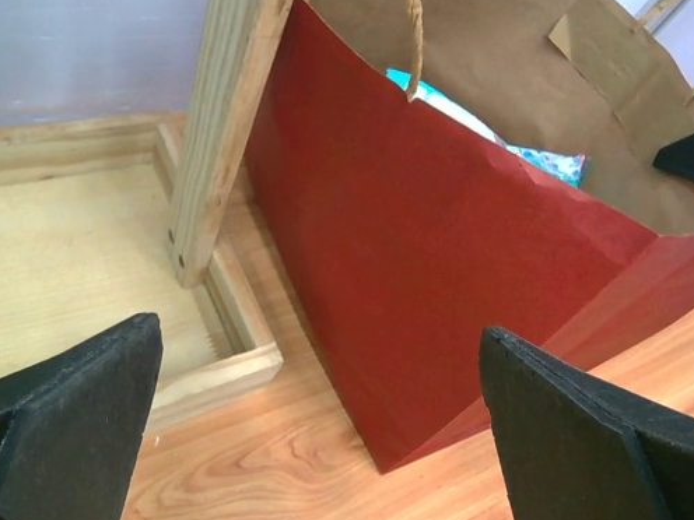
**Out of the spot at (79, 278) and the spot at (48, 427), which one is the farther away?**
The spot at (79, 278).

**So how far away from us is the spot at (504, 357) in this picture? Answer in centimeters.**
13.1 cm.

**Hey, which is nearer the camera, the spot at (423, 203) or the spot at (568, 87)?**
The spot at (423, 203).

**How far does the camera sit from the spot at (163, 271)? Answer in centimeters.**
42.0 cm.

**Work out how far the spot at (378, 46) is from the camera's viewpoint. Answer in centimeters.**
43.2 cm.

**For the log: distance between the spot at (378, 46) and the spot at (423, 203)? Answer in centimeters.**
21.1 cm.

